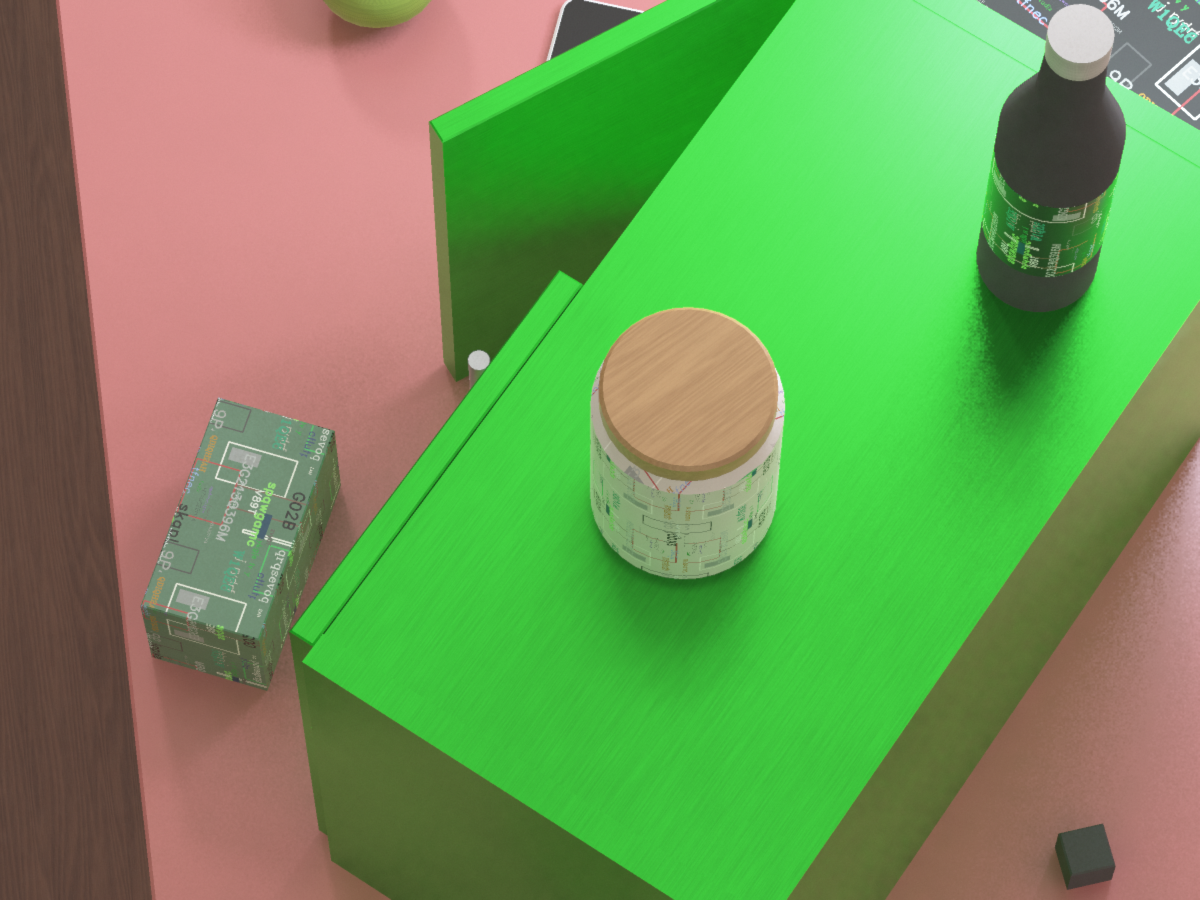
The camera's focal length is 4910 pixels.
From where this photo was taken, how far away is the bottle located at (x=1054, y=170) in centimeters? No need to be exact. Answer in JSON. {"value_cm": 227}
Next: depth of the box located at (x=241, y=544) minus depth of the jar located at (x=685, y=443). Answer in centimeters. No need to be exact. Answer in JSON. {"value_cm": 35}
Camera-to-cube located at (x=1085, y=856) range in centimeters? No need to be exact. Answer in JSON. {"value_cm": 258}
